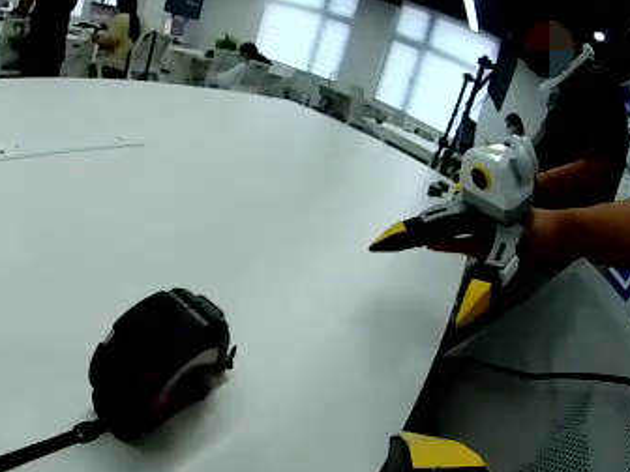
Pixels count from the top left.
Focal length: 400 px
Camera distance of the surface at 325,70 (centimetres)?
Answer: It's roughly 573.0 cm from the lens.
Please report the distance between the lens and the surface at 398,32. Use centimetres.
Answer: Approximately 528.5 cm.
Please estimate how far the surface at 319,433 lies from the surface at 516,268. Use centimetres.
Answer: It's about 25.6 cm.
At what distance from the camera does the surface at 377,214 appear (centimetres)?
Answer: About 78.9 cm from the camera.
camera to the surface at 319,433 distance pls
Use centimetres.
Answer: Its depth is about 27.3 cm.
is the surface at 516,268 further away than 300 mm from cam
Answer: yes
